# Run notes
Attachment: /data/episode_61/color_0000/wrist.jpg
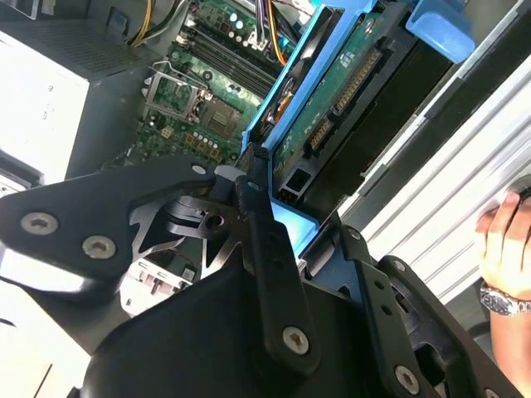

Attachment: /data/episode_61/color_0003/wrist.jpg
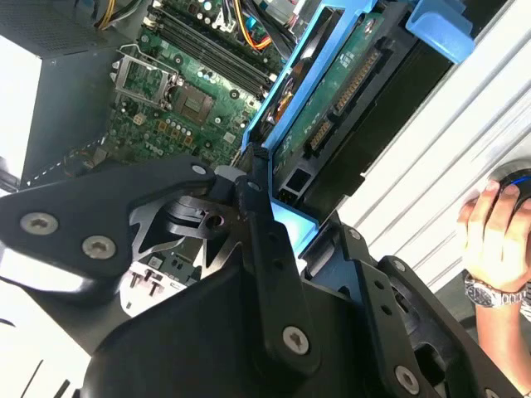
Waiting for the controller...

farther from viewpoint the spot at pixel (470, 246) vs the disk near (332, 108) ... The spot at pixel (470, 246)
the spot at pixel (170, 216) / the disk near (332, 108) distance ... 0.067 m
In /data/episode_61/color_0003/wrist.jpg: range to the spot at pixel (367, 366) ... 0.071 m
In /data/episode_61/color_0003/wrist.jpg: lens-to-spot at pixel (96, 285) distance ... 0.062 m
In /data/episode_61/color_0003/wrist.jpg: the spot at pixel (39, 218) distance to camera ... 0.067 m
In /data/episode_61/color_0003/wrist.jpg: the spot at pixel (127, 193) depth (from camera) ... 0.085 m
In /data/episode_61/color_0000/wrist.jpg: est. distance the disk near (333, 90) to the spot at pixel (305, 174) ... 0.032 m
